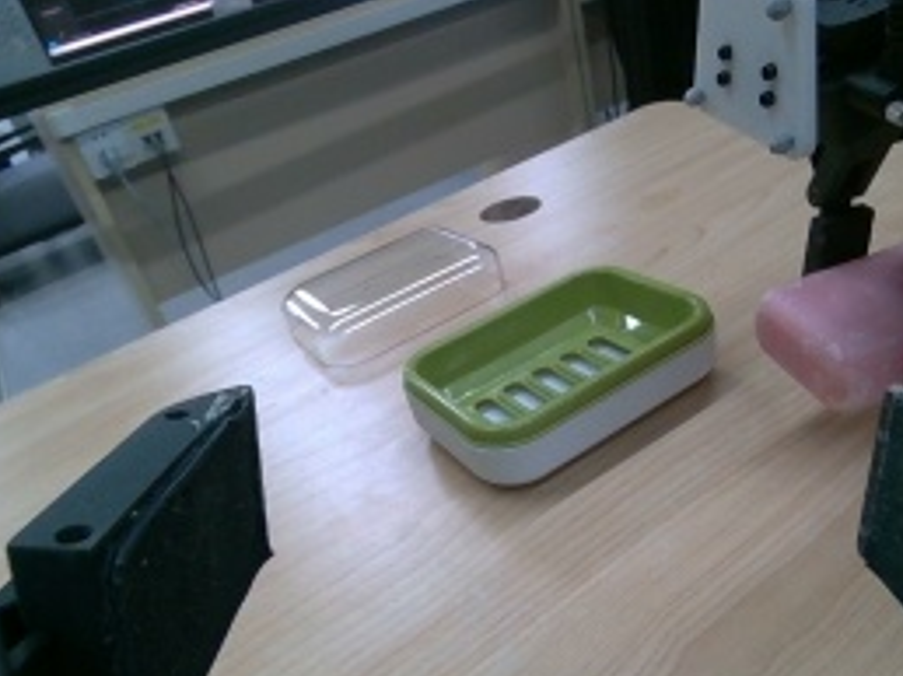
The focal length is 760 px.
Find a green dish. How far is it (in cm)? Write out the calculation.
Location: (526, 369)
Edge pixels: (438, 413), (682, 291)
Size in the image = √((682 - 438)² + (413 - 291)²) = 273 px
True size ≈ 12.8 cm
Depth = focal length × true size / size in the image = 760 × 12.8 / 273 = 35.6 cm
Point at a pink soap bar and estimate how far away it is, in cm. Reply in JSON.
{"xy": [838, 320], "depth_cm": 26.2}
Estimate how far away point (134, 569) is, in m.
0.069
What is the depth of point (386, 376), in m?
0.429
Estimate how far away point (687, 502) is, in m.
0.296
